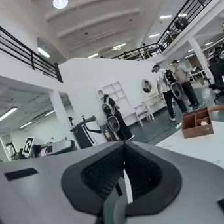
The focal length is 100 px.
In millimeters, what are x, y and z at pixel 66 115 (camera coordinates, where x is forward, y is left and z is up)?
(3067, 1424, -139)

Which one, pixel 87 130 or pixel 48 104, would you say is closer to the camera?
pixel 87 130

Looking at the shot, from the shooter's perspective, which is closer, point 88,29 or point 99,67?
point 99,67

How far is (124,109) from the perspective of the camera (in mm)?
3681

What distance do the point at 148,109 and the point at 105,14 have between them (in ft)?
19.60

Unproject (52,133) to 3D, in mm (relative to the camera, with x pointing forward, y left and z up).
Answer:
(6565, 4132, -1602)

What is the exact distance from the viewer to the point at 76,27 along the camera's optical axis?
4.45 meters

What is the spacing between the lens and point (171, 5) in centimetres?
338.2

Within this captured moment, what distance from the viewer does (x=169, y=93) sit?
226.6 cm

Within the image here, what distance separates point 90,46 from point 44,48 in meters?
3.44

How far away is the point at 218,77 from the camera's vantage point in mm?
1410

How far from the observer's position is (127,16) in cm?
460.1

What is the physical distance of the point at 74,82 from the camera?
369.9 centimetres

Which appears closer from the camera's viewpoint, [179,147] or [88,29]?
[179,147]

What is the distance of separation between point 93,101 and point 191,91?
3.31m

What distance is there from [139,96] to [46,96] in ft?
11.58

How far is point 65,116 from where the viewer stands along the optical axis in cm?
303.0
